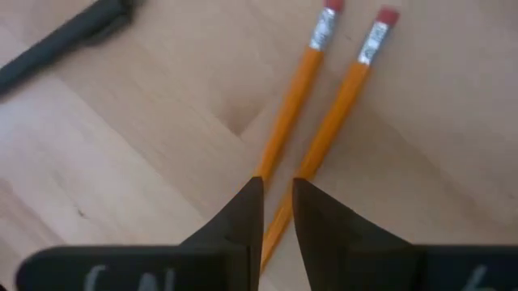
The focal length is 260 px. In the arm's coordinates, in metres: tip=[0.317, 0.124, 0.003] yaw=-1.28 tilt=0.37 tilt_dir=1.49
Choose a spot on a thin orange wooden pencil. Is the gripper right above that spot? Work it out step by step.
Thin orange wooden pencil: pixel (385, 21)
Going straight down, the gripper lands at: (288, 185)
Gap right in the image ≈ 0.033 m
Gap up in the image ≈ 0.064 m
Image right, in the arm's axes = (cos(yaw), sin(yaw)) = (cos(-1.28), sin(-1.28)) = (0.287, -0.958)
Image up, in the arm's axes = (-sin(yaw), cos(yaw)) = (0.958, 0.287)
Move = gap right × image right + gap up × image up = 0.033 × (0.287, -0.958) + 0.064 × (0.958, 0.287) = (0.071, -0.013) m
New position = tip + move = (0.317, 0.124) + (0.071, -0.013) = (0.388, 0.111) m
Distance to move = √(0.071² + (-0.013)²) = 0.072 m
Lined up (within 0.02 m)? 0.072 ≥ 0.02, so no
